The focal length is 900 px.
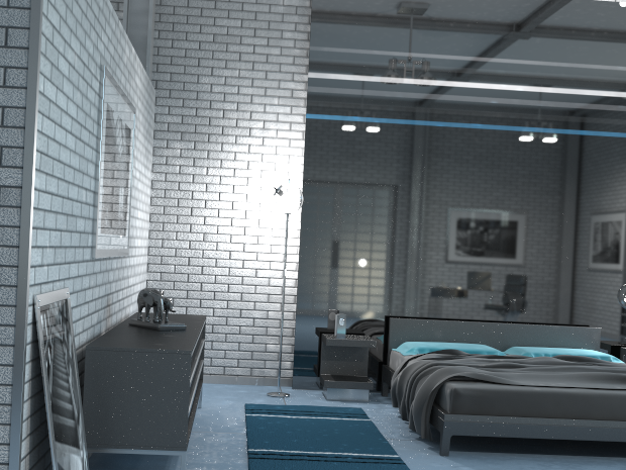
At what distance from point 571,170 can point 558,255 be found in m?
0.75

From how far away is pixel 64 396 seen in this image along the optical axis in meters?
3.66

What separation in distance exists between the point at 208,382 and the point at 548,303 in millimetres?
3043

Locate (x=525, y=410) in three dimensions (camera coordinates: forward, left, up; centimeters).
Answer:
(545, -129, -107)

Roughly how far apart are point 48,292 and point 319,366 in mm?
4339

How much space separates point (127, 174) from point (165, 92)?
2005 mm

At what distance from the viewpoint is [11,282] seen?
10.6 feet

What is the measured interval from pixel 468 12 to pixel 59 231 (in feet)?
16.7

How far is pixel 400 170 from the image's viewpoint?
305 inches

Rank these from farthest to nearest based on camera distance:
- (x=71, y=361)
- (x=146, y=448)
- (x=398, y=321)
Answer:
(x=398, y=321), (x=146, y=448), (x=71, y=361)

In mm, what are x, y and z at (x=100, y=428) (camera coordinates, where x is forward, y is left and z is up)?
(4288, 1030, -934)

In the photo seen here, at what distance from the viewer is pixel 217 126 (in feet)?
25.5

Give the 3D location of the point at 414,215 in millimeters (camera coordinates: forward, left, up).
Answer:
(7761, -874, 164)

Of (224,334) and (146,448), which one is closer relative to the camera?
(146,448)

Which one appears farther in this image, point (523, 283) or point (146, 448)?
point (523, 283)

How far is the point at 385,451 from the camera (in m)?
5.40

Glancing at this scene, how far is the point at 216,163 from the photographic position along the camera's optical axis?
7770mm

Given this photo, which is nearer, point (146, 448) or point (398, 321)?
point (146, 448)

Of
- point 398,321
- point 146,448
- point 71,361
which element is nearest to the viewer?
point 71,361

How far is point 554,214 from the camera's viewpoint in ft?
25.8

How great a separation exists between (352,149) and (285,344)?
1789mm

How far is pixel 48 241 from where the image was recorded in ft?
11.8

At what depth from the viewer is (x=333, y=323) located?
7.69 meters
